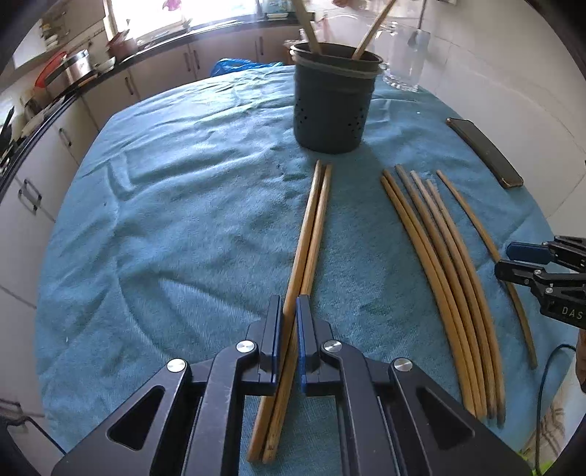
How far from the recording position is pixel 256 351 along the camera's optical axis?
7.6 cm

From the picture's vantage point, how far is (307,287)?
0.14 meters

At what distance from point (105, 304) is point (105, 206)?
116 mm

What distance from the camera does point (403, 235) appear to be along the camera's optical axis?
16.4cm

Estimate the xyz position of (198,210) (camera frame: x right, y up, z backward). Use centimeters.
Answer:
(-7.8, 2.8, -17.5)

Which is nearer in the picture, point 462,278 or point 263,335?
point 263,335

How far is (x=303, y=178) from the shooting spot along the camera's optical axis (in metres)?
0.19

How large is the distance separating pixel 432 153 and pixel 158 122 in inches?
15.45

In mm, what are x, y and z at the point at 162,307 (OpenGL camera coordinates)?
(-90, -44, -134)

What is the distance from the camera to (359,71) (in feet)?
0.44

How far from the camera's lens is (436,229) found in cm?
16.1

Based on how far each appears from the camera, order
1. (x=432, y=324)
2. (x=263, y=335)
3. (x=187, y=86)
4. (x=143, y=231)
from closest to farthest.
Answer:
(x=263, y=335) → (x=432, y=324) → (x=143, y=231) → (x=187, y=86)

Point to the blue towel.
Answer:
(164, 219)

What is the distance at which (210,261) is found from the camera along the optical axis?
152 millimetres

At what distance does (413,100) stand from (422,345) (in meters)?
0.41

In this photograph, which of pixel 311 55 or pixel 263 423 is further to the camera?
pixel 311 55

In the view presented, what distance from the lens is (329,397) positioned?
108mm

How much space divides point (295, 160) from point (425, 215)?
13.0 centimetres
